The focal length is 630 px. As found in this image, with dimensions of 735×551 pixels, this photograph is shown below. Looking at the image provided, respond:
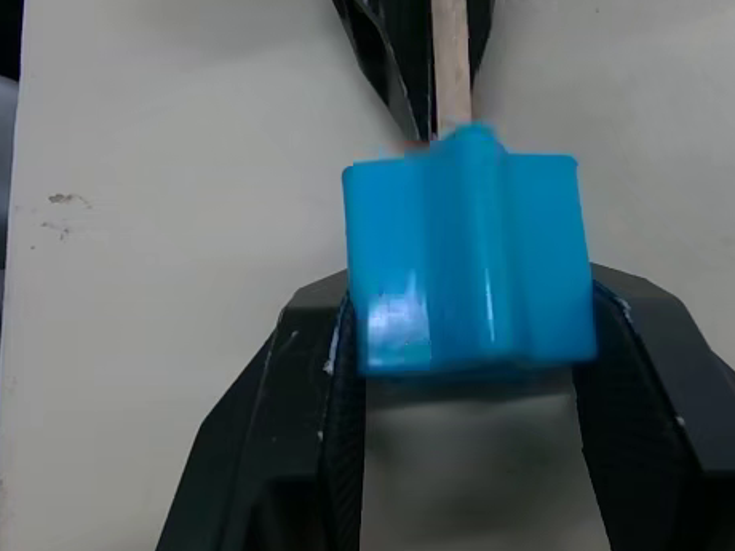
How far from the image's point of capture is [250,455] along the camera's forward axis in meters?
0.063

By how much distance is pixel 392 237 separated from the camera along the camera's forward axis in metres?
0.081

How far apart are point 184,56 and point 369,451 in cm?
8.8

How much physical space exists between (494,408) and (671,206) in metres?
0.049

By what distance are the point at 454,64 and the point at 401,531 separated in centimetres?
7.0

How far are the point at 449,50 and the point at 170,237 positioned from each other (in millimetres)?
59

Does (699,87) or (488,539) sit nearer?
(488,539)

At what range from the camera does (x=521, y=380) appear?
9.5 cm

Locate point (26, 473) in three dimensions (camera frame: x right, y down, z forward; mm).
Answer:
(-52, 30, 101)

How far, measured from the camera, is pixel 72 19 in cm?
13.4

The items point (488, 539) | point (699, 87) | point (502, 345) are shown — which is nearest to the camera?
point (502, 345)

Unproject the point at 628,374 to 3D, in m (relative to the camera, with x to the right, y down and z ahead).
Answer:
(0.029, 0.011, 0.068)

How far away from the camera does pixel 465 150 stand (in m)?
0.076

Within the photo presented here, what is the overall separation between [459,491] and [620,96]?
7.9 cm

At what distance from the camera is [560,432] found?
0.093 m

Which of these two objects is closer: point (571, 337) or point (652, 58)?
point (571, 337)

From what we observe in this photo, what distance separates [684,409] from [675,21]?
9.5 centimetres

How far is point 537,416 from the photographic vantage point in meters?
0.095

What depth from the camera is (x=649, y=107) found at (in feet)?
0.377

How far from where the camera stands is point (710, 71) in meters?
0.117

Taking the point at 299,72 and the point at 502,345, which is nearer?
the point at 502,345

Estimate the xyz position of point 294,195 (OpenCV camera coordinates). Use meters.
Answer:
(-0.013, -0.015, 0.114)

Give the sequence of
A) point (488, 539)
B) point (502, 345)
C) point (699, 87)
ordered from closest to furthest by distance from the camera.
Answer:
1. point (502, 345)
2. point (488, 539)
3. point (699, 87)
